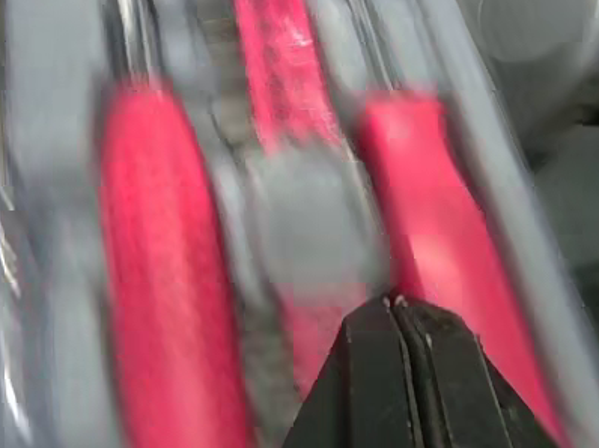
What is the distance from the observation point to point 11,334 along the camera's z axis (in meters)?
0.11

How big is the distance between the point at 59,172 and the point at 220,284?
0.141ft

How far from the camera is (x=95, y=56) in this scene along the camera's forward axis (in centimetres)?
13.1

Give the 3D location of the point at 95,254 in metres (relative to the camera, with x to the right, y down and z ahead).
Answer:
(-0.039, 0.006, 0.116)

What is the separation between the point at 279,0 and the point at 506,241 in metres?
0.07

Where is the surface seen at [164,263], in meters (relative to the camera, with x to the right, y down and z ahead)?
(-0.023, 0.007, 0.101)

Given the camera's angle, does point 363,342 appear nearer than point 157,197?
Yes

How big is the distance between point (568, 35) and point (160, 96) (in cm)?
19.5

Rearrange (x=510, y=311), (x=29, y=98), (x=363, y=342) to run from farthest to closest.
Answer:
(x=29, y=98) > (x=510, y=311) > (x=363, y=342)

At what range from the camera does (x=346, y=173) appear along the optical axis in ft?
0.36

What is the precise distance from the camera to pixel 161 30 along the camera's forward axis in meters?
0.14

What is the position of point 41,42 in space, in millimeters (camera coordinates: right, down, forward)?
(-55, -39, 133)

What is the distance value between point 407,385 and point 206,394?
38mm

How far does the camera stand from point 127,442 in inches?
3.74

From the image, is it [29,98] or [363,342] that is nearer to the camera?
[363,342]

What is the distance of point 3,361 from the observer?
0.355 feet

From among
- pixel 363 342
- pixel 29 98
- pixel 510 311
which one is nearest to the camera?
pixel 363 342

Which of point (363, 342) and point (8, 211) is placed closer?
point (363, 342)

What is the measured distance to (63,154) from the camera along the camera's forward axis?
121mm

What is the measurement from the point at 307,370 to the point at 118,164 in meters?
0.05

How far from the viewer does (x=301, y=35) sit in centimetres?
13.2

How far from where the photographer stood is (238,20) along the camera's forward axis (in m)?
0.14

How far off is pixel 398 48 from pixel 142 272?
7.8 centimetres
